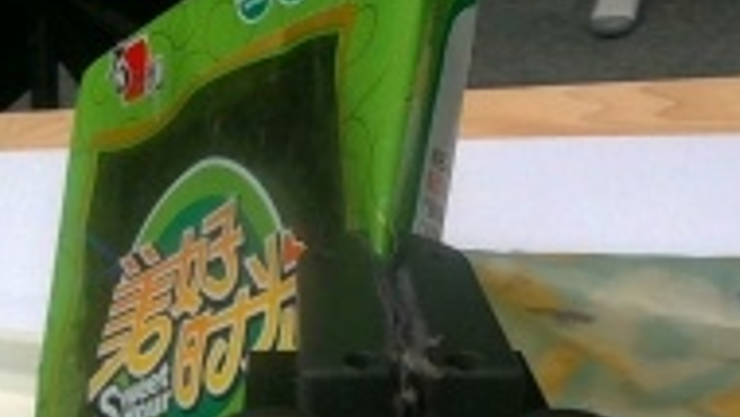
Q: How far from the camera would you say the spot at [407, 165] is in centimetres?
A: 11.1 cm.
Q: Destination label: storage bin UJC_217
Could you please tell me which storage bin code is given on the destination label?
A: UJC_217
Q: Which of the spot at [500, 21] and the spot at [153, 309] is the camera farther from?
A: The spot at [500, 21].
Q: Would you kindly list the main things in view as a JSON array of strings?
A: ["green packet with Chinese characters", "dark gripper jaws", "white surface", "light wooden strip", "multicoloured patterned item", "grey floor"]
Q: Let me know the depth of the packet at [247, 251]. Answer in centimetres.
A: 14.3 cm.
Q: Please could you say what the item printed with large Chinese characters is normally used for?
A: It is normally used for holding and protecting the product inside it.
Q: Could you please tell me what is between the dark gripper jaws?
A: The green packet
